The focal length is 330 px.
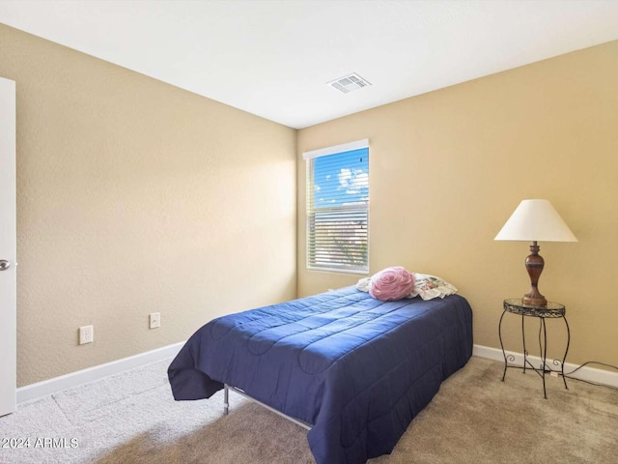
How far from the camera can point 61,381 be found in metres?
2.26

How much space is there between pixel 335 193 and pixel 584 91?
2330 millimetres

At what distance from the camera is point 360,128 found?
11.8 ft

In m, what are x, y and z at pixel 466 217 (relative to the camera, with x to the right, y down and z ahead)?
(1.40, -0.12, 2.89)

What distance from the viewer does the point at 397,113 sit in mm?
3299

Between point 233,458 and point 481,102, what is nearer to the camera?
point 233,458

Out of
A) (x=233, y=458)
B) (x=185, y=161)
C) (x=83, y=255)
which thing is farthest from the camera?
(x=185, y=161)

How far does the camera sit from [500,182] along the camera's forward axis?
273 cm

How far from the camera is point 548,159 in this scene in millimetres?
2514

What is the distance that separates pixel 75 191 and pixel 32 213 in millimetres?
295

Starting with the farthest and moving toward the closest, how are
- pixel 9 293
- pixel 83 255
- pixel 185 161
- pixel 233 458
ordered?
pixel 185 161 → pixel 83 255 → pixel 9 293 → pixel 233 458

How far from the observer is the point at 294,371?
4.90 ft

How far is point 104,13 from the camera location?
77.7 inches

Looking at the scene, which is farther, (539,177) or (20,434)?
(539,177)

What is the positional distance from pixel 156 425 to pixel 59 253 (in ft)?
4.49

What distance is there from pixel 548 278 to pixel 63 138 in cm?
374

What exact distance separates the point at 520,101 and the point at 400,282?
1.75 m

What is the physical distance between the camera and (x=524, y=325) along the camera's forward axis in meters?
2.63

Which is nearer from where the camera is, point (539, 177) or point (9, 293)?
point (9, 293)

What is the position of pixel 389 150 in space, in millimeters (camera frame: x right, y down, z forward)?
(834, -844, 3371)

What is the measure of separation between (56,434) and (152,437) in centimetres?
54

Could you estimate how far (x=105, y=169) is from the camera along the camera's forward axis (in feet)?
8.22

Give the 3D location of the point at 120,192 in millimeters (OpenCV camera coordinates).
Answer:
(-1499, -311, 2590)
